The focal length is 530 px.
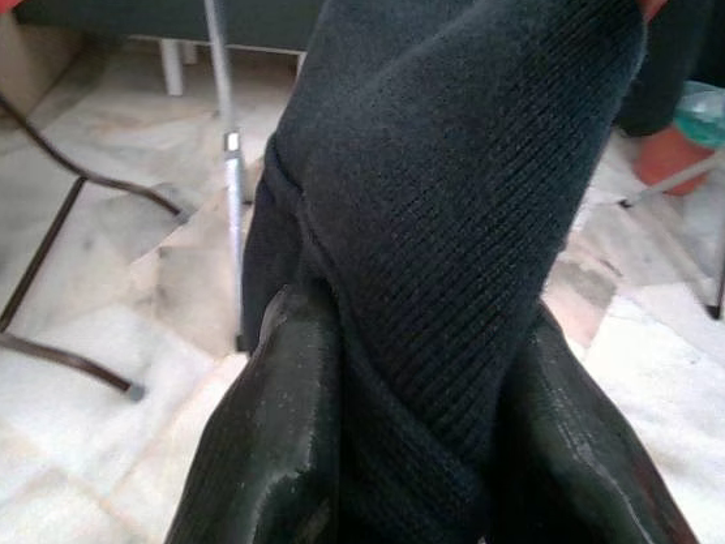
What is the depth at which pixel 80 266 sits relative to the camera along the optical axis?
3.423 ft

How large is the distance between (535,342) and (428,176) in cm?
2.5

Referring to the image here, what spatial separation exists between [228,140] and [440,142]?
0.869 m

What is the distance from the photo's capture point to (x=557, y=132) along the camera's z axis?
62mm

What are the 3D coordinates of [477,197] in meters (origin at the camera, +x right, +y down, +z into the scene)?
(0.014, -0.009, 0.063)

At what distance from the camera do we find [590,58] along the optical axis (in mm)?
61

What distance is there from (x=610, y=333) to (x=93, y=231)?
1114 millimetres

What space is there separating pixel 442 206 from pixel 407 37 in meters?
0.060

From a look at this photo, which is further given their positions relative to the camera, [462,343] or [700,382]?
[700,382]

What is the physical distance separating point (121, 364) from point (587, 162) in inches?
38.21

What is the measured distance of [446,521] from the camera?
0.062 m

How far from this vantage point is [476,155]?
0.064 meters

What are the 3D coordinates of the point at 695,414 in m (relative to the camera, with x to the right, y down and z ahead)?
(0.632, 0.270, 1.000)

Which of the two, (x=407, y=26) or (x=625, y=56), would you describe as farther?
(x=407, y=26)

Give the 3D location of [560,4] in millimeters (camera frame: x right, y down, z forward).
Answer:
(23, -31, 61)

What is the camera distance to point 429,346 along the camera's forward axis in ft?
0.205

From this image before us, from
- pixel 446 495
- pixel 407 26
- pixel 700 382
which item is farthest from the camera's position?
pixel 700 382

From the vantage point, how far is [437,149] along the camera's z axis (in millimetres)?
67

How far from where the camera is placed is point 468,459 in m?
0.062

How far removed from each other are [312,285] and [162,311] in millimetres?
994

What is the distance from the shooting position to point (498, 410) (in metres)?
0.064

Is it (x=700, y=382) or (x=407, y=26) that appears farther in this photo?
(x=700, y=382)

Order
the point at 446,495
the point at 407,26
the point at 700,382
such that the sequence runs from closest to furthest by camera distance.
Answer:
the point at 446,495
the point at 407,26
the point at 700,382
